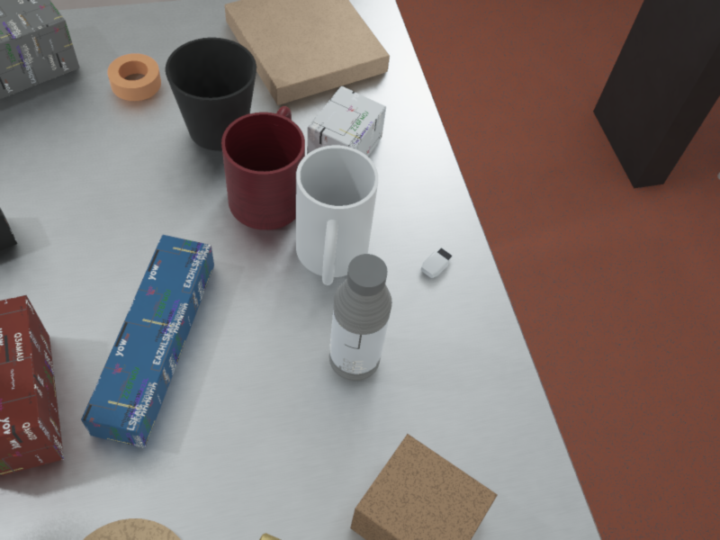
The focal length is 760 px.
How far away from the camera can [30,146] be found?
2.632 feet

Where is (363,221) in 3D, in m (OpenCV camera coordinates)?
(0.003, -0.043, 0.682)

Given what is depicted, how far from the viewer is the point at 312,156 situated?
0.684 m

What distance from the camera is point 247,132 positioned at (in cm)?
74.8

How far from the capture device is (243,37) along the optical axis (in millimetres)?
887

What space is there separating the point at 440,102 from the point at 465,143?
165 mm

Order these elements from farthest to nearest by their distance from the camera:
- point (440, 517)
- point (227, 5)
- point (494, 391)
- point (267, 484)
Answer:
point (227, 5)
point (494, 391)
point (267, 484)
point (440, 517)

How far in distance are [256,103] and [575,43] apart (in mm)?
1758

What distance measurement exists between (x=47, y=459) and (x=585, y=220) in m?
1.619

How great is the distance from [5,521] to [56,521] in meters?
0.038

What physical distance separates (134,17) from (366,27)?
0.925 ft

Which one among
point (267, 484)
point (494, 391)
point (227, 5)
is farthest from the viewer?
point (227, 5)

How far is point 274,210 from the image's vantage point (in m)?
0.741

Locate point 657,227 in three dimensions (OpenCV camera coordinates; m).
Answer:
(0.771, -0.111, 1.978)

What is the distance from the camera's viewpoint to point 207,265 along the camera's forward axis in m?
0.710

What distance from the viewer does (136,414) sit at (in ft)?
2.010

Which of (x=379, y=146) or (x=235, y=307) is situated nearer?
(x=235, y=307)

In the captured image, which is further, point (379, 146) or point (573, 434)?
point (573, 434)

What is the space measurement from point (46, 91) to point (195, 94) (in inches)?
6.81

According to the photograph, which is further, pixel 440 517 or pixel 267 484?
pixel 267 484

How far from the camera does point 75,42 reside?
892mm

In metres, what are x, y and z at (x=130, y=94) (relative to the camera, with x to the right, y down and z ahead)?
(-0.253, -0.193, 0.841)

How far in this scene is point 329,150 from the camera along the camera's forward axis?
0.690 meters
